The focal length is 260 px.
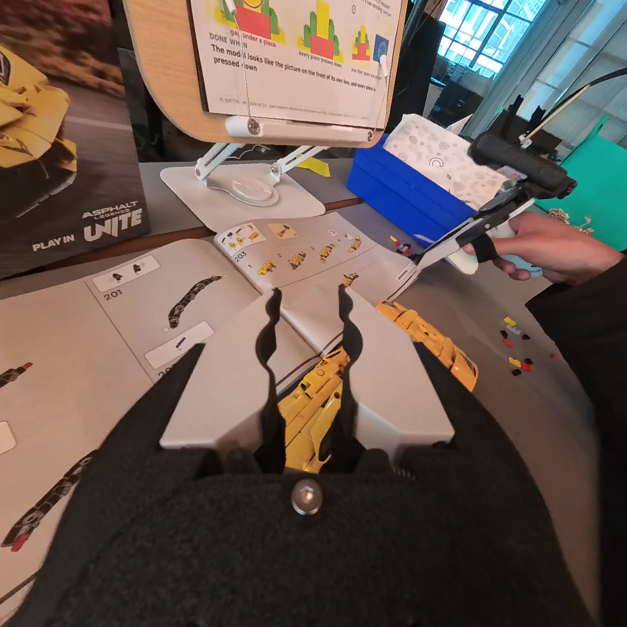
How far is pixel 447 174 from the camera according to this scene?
0.522 meters

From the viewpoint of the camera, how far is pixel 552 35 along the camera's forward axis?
4700 mm

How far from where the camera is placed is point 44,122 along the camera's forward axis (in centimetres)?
18.1

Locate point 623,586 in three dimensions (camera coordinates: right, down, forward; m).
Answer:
(0.249, 0.219, 0.211)

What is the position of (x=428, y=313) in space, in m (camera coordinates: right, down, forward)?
(0.167, -0.001, 0.383)

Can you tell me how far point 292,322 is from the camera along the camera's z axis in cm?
27.2

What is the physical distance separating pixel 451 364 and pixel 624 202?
1.261 metres

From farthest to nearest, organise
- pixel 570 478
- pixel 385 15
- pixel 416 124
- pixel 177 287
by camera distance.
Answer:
1. pixel 416 124
2. pixel 385 15
3. pixel 570 478
4. pixel 177 287

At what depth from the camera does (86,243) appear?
0.813 feet

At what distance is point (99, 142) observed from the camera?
212 millimetres

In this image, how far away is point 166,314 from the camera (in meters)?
0.233

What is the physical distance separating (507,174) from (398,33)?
0.772 feet

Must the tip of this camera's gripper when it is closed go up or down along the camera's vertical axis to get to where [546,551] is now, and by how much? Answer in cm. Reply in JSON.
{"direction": "down", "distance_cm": 5.6}

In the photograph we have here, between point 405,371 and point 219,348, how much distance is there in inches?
2.43

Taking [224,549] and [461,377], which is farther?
[461,377]

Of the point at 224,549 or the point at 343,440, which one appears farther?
the point at 343,440

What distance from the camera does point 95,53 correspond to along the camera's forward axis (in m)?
0.182

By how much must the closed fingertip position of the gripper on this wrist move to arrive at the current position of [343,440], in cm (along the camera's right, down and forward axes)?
(1.9, 9.5, 1.5)

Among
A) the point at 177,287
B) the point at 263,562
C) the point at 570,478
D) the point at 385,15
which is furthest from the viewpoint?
the point at 385,15

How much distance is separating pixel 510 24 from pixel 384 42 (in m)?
7.502

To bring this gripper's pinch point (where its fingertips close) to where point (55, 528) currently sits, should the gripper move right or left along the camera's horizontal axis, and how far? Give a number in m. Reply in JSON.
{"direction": "left", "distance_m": 0.138}

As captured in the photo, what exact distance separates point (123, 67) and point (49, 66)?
9.344ft

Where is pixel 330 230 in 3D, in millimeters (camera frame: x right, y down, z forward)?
(28, -138, 436)

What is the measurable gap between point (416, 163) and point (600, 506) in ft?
1.865

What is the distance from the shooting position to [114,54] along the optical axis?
190 millimetres

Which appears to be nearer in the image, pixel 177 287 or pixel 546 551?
pixel 546 551

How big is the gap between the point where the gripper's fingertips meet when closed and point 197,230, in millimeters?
251
